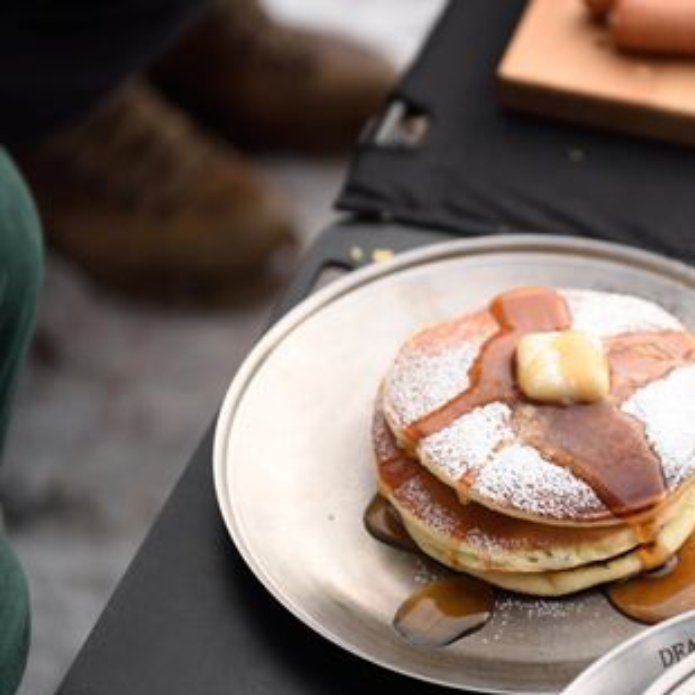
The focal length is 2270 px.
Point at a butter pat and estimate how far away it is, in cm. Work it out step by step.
Pixel: (561, 368)
Endpoints: (514, 357), (608, 377)
Size in pixels = √((608 − 514)² + (377 − 357)²) = 96 px
True size ≈ 3.4 cm
Depth = focal length × true size / size in pixels = 2270 × 3.4 / 96 = 80.4 cm
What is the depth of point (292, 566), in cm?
80.1
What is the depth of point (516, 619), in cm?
79.5
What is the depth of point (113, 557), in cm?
127.2
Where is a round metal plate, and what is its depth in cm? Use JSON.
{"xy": [335, 478], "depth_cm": 83.7}
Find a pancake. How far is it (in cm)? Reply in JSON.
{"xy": [559, 442], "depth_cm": 79.4}
